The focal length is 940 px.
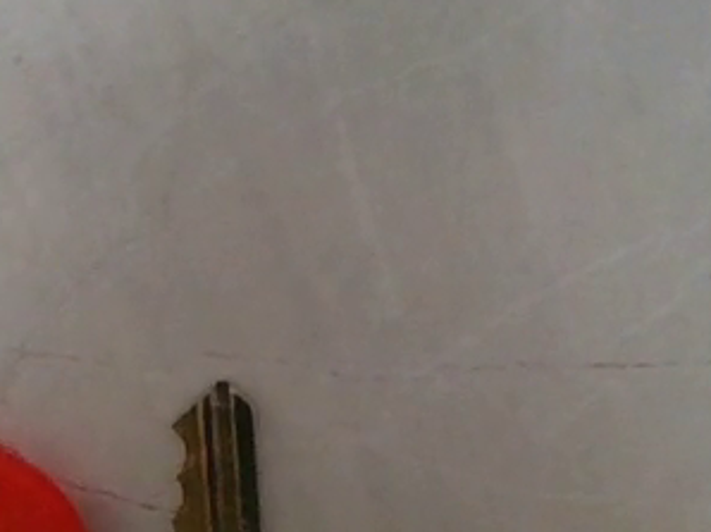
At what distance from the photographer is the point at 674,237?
3.06 inches

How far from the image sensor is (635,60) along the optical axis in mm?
74

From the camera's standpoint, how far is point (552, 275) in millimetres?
78

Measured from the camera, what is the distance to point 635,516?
0.275 ft

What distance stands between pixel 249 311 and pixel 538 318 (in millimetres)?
24

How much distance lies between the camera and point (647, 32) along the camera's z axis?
74mm

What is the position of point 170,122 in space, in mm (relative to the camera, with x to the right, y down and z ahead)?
(-15, -11, 74)

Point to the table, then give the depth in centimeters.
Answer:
[490,127], 7.5 centimeters

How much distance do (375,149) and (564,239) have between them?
0.65 inches

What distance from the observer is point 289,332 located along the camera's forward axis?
7.9 cm

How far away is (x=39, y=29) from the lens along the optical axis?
72 mm

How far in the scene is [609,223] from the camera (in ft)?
0.253

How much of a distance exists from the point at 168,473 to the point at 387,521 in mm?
20

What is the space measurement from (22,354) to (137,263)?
13mm

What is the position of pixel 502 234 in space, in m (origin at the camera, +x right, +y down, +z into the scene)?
(0.011, -0.002, 0.077)
